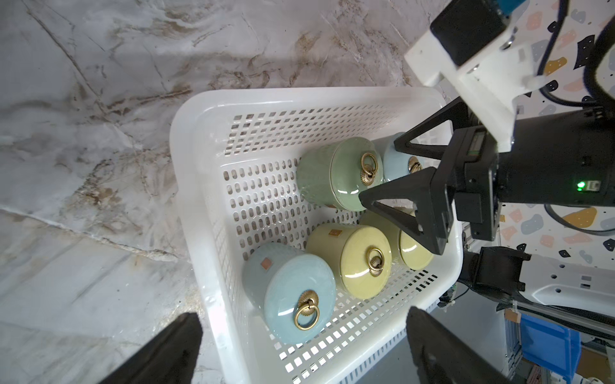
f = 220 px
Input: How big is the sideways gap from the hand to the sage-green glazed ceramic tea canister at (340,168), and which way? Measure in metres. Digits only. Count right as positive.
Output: +0.038
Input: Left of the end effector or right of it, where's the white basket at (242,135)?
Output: left
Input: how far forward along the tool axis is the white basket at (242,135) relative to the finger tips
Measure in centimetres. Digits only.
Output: 13.7
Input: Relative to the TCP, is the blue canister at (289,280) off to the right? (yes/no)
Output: No.
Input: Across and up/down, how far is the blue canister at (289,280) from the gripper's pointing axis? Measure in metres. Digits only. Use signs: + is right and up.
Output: -0.013, -0.062
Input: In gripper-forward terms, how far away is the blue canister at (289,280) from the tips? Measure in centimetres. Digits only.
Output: 8.1
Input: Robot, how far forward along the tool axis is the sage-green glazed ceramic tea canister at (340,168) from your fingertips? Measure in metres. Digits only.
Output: 0.154
